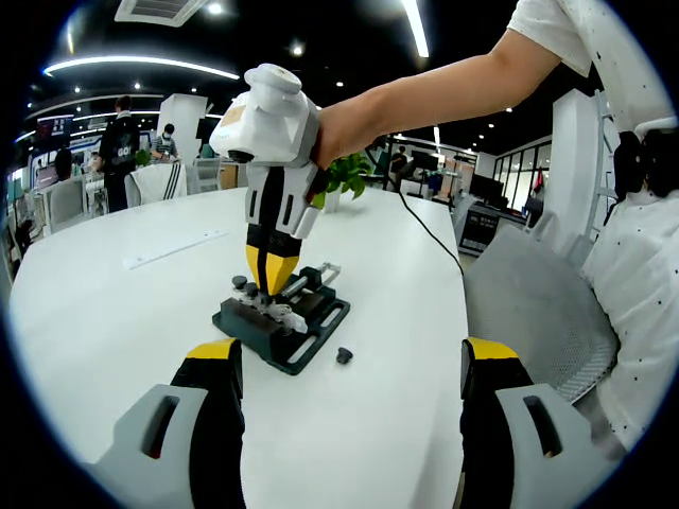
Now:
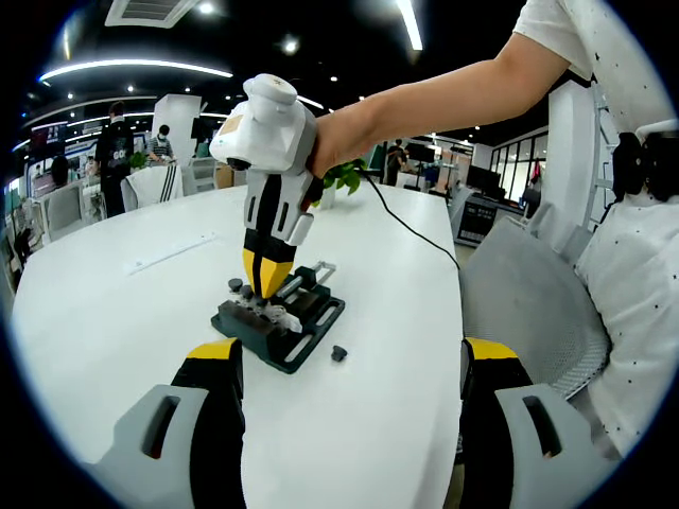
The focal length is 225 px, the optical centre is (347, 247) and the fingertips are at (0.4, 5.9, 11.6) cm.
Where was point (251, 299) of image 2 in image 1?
[256, 296]
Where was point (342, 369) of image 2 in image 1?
[346, 372]
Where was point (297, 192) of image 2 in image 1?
[302, 184]
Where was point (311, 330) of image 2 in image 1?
[315, 331]
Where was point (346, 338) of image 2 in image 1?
[351, 340]
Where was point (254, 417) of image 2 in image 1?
[253, 417]
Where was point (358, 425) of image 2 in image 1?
[362, 429]
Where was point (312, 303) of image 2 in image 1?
[317, 304]
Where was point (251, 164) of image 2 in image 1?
[254, 156]
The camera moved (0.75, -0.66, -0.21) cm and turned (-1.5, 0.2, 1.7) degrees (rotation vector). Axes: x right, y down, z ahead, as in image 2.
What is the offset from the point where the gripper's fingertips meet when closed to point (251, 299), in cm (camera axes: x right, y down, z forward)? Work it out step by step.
Match in image 1: (256, 296)
Lens distortion: small
Corrected for the turn = (256, 296) rotated by (1.5, -0.2, -1.7) degrees = (257, 293)
Shift in x = 257 − 251 = 6 px, too small to triangulate
Estimated depth ≈ 23.4 cm
Right of the camera ≈ -10.8 cm
Down from the camera ≈ 6.0 cm
From the fingertips = (right, down, depth) − fingertips = (-10.8, 6.0, 23.4) − (0.4, 5.9, 11.6) = (-11.2, 0.1, 11.8) cm
Between the fingers? no
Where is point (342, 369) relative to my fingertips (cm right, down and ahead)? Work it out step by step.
Match in image 1: (346, 372)
Lens distortion: too large to triangulate
Estimated depth ≈ 22.6 cm
Right of the camera ≈ -0.6 cm
Down from the camera ≈ 13.8 cm
From the fingertips = (right, down, depth) − fingertips = (-0.6, 13.8, 22.6) − (0.4, 5.9, 11.6) = (-1.0, 7.9, 11.0) cm
Between the fingers? no
